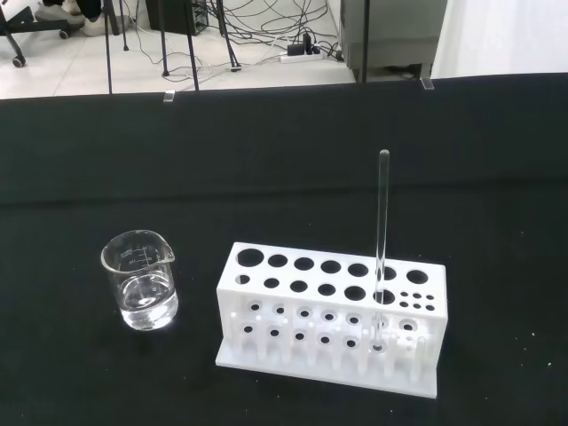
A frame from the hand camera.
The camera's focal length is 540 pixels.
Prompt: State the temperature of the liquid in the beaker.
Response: Can't tell from the photo.

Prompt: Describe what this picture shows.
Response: A glass beaker holding some clear liquid stands on a black-covered surface beside a white test tube rack with a thin glass rod or tube upright in it, with cables and furniture legs on the floor behind.

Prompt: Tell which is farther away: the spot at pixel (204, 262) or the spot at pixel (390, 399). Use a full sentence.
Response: Seen from the camera, of the spot at pixel (204, 262) and the spot at pixel (390, 399) the further one is the spot at pixel (204, 262).

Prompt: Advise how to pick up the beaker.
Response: Grip it gently around its sides and keep it upright so that the liquid doesn't spill.

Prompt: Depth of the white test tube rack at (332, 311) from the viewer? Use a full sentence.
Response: The white test tube rack at (332, 311) lies at roughly 539 millimeters from the camera.

